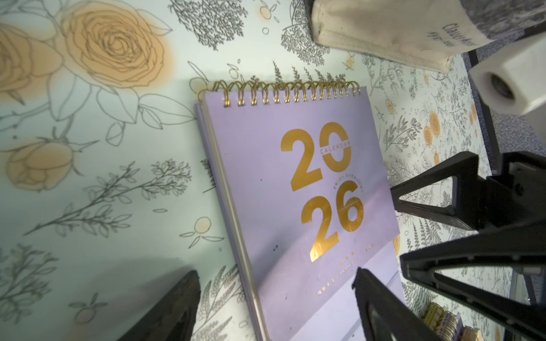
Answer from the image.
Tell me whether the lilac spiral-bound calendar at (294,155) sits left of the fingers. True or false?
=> false
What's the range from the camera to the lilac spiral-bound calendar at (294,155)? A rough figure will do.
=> About 13 cm from the camera.
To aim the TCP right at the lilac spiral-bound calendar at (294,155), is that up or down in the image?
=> Needs to go up.
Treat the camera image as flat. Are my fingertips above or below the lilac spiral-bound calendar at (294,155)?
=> The fingertips appear below the lilac spiral-bound calendar at (294,155) in the camera image.
